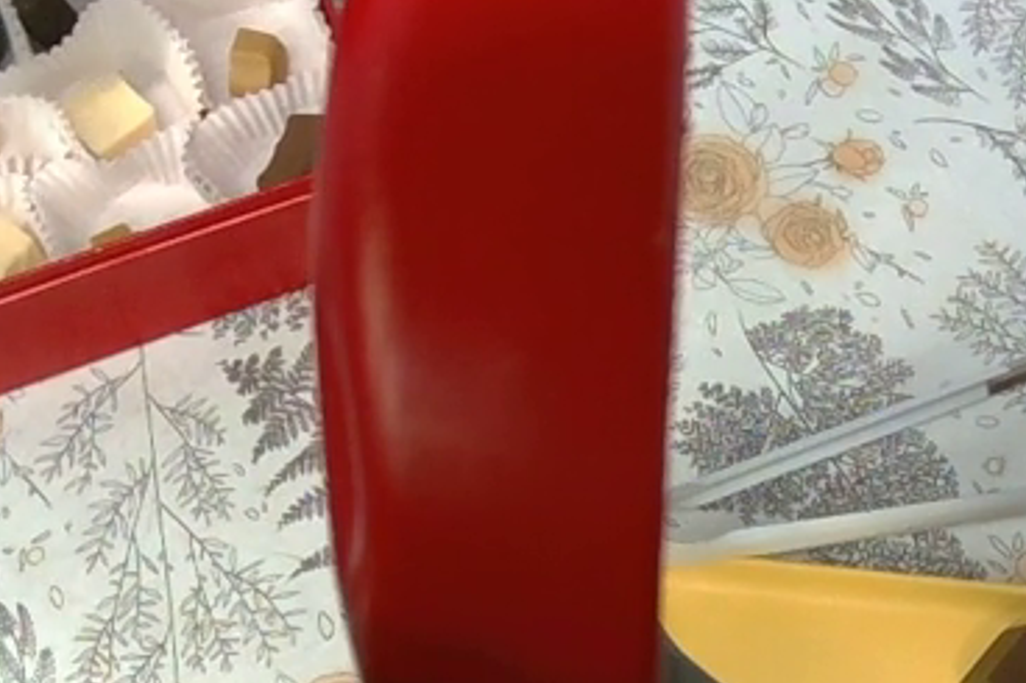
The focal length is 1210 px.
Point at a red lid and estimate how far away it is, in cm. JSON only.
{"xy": [497, 249], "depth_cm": 5.5}
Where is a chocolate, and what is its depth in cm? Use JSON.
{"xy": [107, 118], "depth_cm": 44.0}
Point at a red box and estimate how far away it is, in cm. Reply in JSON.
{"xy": [65, 291], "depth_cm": 38.0}
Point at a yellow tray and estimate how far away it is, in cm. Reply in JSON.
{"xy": [846, 670], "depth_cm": 38.0}
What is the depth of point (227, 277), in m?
0.409
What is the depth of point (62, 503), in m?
0.405
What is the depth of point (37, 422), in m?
0.416
